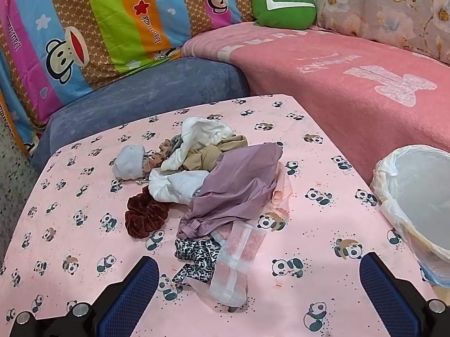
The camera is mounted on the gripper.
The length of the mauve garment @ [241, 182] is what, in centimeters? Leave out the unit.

12.0

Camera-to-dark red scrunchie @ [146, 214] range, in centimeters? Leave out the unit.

29.9

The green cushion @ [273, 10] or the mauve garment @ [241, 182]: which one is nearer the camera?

mauve garment

